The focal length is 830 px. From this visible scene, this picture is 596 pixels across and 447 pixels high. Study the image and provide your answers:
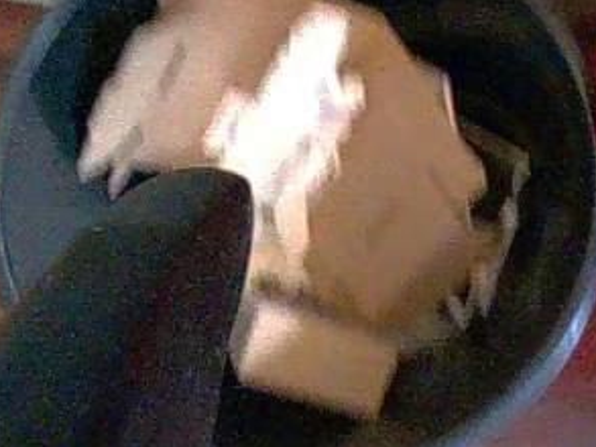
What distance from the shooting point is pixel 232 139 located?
0.432 meters

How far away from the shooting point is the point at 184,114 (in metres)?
0.439

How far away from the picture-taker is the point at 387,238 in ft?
1.544

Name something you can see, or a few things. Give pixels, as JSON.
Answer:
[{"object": "round black bin", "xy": [566, 218]}]

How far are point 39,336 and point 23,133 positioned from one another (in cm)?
37.3

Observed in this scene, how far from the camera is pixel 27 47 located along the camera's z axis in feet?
1.370

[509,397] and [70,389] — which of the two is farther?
[509,397]

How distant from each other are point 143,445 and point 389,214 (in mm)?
403

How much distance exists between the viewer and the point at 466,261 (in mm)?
482

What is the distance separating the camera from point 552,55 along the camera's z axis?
0.402m

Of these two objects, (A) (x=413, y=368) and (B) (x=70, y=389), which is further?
(A) (x=413, y=368)

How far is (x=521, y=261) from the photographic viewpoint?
46.6 centimetres

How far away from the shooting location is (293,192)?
0.454m

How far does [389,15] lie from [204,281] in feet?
1.416

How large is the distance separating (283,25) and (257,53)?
0.069 ft

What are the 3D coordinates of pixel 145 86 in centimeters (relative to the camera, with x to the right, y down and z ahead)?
(-7.9, -7.3, 44.7)

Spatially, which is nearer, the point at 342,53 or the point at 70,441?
the point at 70,441

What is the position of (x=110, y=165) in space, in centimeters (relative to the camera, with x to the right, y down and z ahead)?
(-9.8, -3.2, 46.3)
